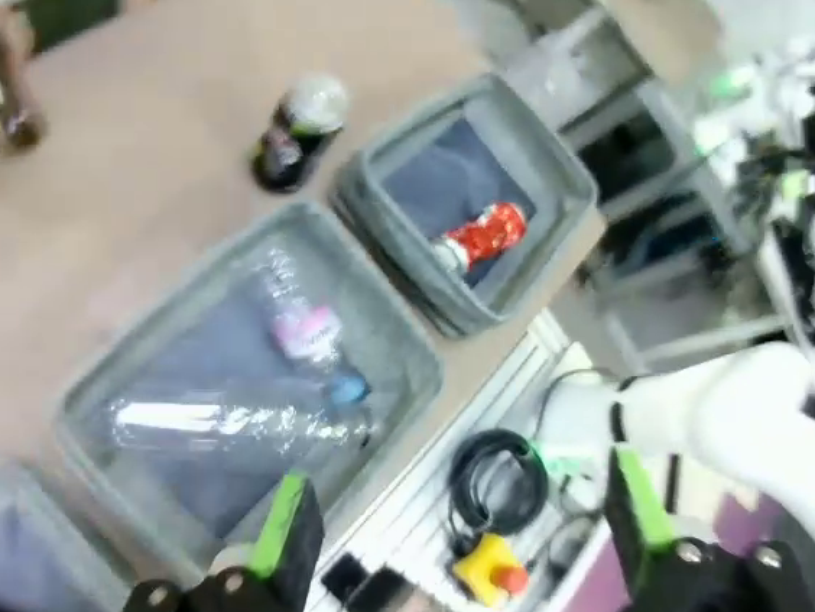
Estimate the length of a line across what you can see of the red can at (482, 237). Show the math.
True span: about 4.5 cm
Edge pixels: (473, 222), (494, 257)
Span in the image = sqrt((494 - 473)^2 + (257 - 222)^2) = 41 px
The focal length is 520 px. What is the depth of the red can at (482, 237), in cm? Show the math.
Distance = focal length * true span / span in the image = 520 * 4.5 / 41 = 57.1 cm
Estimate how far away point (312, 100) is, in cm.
41.4
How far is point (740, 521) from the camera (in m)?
0.805
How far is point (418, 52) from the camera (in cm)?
65.6
